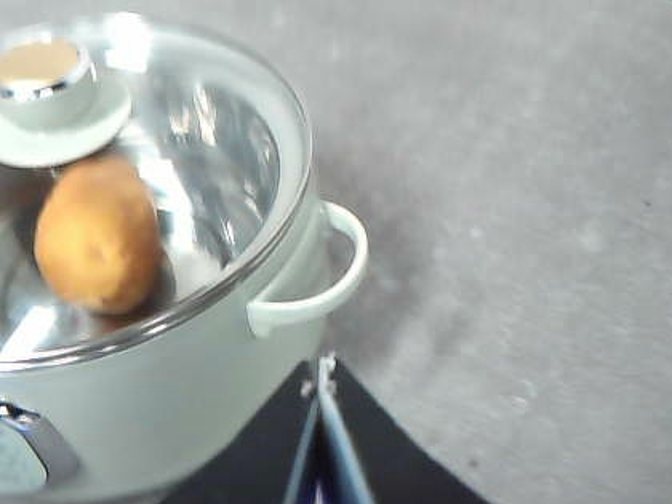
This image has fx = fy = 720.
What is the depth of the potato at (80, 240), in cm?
36.3
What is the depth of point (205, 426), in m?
0.340
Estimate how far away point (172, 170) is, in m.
0.455
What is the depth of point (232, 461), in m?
0.090
